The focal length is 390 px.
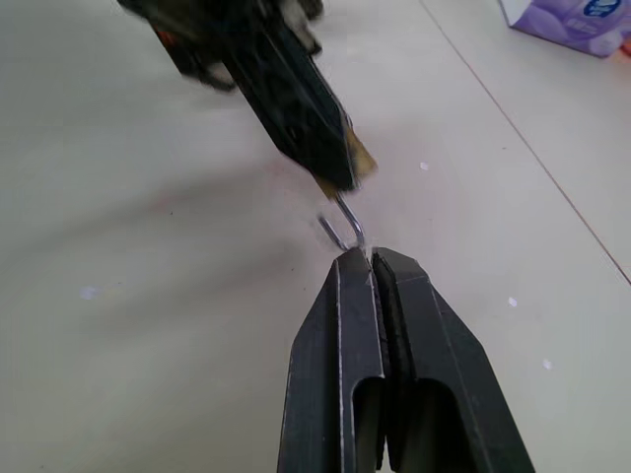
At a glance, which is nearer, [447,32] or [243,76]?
[243,76]

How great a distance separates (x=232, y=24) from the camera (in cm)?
12.2

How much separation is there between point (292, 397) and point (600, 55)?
18.57 inches

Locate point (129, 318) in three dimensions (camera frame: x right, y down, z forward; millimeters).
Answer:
(-68, 31, 146)

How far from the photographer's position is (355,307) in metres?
0.07

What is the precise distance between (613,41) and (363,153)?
1.270ft

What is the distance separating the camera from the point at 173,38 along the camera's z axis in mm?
140

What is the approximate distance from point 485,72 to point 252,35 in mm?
244

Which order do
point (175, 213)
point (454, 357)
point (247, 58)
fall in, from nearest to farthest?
point (454, 357) → point (247, 58) → point (175, 213)

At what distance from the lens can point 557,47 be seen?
0.35 metres

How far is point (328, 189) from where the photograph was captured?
0.14m

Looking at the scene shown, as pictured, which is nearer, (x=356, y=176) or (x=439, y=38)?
(x=356, y=176)

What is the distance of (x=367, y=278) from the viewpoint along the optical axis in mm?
78

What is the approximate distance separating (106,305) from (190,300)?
0.03 metres

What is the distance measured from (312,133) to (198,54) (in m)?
0.05

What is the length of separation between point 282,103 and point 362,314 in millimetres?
85

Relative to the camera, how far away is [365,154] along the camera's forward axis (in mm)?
139

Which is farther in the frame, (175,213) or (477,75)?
(477,75)

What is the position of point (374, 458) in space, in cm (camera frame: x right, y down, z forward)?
(1.0, 3.6, 6.2)

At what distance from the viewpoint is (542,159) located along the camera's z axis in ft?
0.90

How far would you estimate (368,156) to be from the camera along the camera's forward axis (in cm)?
14.2

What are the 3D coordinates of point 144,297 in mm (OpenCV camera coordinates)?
(-65, 24, 152)

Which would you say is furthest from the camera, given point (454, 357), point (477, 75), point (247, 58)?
point (477, 75)
